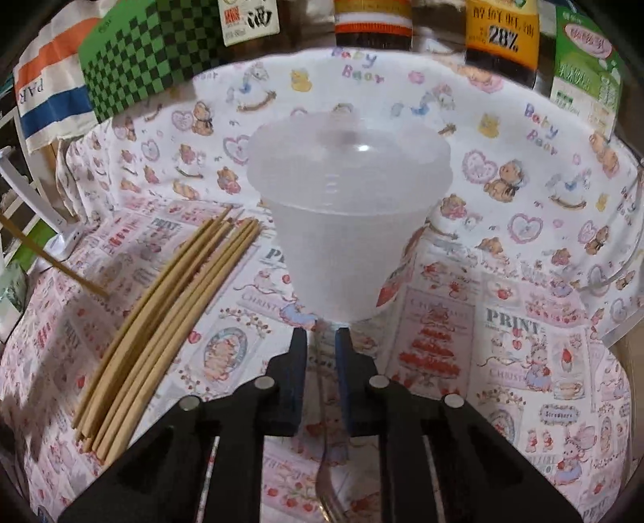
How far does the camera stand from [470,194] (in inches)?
6.22

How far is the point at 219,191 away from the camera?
0.800ft

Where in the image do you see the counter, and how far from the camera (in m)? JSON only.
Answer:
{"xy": [503, 362], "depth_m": 0.120}

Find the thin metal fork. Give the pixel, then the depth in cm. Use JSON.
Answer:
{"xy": [324, 480], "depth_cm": 8.9}

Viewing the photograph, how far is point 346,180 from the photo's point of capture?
0.251 feet

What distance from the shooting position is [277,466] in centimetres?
9.5

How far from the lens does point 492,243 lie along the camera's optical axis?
180 millimetres

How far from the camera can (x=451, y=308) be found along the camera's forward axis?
0.152 metres

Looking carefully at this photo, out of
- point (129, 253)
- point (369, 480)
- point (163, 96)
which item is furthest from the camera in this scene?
point (129, 253)

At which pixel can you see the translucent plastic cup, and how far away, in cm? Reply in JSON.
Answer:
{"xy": [348, 209], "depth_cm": 7.9}

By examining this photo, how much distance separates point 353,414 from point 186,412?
0.052 metres

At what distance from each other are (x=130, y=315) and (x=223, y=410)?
0.150m

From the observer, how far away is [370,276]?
116mm

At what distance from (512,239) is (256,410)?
0.740 ft

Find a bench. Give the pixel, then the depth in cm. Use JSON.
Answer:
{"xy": [523, 342], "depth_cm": 12.6}

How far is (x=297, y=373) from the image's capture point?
0.081 metres

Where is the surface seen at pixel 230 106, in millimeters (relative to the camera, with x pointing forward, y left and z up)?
(162, 76, 139)

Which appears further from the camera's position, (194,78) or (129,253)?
(129,253)

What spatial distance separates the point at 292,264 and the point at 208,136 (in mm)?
167

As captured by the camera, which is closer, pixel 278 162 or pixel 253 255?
pixel 278 162

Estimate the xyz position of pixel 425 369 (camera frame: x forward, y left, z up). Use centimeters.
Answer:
(12.6, -6.1, -5.7)
